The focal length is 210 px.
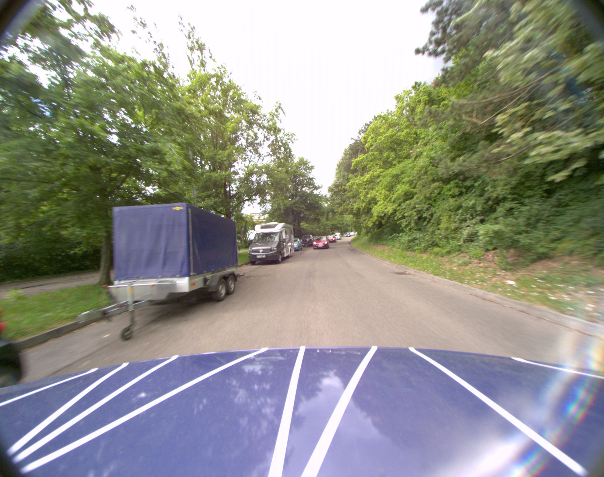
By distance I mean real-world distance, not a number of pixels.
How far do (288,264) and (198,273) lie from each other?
354 inches

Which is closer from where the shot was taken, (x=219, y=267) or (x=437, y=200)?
(x=219, y=267)

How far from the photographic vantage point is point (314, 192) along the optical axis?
37154 mm

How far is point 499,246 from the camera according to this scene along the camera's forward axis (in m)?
5.68

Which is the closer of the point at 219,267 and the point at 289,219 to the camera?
the point at 219,267

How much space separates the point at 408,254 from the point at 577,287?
7848 mm

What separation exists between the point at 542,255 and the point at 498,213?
2488 millimetres

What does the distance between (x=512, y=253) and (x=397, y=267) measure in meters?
4.04

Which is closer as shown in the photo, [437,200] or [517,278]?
[517,278]

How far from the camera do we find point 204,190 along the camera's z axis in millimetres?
14748

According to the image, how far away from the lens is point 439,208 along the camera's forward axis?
997 centimetres

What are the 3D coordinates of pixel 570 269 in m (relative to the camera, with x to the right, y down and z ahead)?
(6.01, 0.65, 4.76)

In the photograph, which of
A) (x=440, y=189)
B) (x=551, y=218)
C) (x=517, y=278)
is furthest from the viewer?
(x=440, y=189)

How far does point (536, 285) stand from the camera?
469cm

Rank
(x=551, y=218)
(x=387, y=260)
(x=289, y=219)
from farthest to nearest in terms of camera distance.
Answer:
(x=289, y=219) → (x=387, y=260) → (x=551, y=218)

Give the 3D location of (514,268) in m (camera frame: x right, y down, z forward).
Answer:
(5.75, 0.74, 5.78)

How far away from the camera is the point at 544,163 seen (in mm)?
4083

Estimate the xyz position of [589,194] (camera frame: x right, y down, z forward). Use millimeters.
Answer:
(8179, -1324, 6067)

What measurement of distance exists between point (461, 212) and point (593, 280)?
4.84m

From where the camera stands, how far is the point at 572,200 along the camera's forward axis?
5833mm

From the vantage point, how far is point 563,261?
510cm

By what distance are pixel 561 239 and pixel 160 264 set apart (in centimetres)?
966

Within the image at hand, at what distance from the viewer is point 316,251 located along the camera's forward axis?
2363 cm
